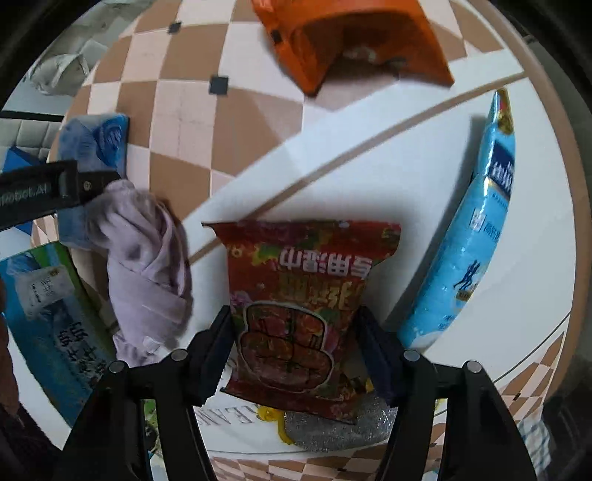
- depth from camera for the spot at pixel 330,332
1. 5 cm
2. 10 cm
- 2
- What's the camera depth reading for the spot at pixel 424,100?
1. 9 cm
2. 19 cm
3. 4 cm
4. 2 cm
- 1
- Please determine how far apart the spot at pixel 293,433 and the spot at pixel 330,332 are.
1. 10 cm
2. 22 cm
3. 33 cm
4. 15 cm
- 1
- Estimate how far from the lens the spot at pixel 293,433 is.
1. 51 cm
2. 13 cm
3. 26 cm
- 2
